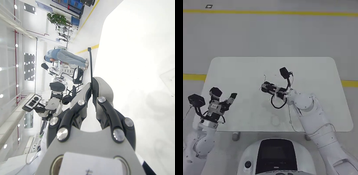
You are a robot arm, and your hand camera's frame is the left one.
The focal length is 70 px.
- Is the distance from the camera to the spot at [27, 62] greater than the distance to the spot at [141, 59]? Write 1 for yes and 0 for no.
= 1
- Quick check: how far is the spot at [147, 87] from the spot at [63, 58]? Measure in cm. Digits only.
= 227.0
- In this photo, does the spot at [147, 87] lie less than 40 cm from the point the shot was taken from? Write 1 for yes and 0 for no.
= 1
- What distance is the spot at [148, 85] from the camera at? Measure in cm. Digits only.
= 21.2
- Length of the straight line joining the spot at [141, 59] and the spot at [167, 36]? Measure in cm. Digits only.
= 7.5
